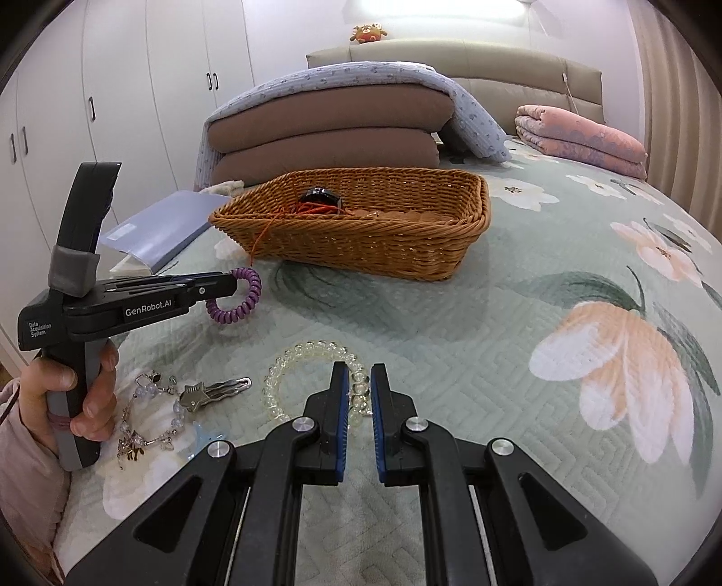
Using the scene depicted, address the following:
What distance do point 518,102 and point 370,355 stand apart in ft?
5.654

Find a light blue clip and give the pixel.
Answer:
(205, 439)

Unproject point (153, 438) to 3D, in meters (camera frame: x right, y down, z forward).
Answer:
(-0.146, 0.098, 0.137)

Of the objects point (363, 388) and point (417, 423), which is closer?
point (417, 423)

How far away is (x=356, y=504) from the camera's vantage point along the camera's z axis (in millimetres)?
107

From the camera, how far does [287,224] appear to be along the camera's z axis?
219mm

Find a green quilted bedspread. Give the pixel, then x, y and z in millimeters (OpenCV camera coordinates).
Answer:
(451, 324), at (67, 18, 194)

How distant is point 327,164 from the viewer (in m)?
0.593

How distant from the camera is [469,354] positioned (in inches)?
6.71

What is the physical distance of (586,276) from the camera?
214 mm

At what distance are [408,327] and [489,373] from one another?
0.068 metres

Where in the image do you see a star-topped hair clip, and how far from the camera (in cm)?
(212,392), 16.3 cm

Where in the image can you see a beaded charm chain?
[149,419]

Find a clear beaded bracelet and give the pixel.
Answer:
(289, 374)

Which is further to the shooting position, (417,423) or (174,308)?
(174,308)

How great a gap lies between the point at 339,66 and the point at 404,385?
668mm

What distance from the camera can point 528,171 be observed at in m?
0.556

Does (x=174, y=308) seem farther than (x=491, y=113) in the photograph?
No

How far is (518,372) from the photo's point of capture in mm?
152

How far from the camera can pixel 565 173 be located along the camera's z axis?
1.907ft

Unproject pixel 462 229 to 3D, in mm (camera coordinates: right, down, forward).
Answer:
(70, -49, 176)

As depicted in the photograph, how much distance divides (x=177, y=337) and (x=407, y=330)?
0.677 feet
